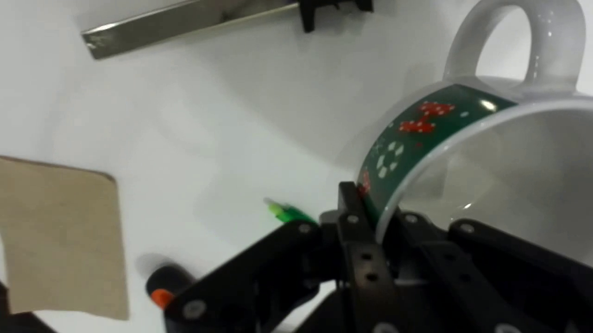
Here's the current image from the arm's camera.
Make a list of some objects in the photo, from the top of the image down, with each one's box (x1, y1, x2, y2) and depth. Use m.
1. metal strip: [82, 0, 298, 60]; 0.200 m
2. brown paper piece: [0, 157, 129, 320]; 0.283 m
3. black and orange marker: [146, 265, 196, 310]; 0.281 m

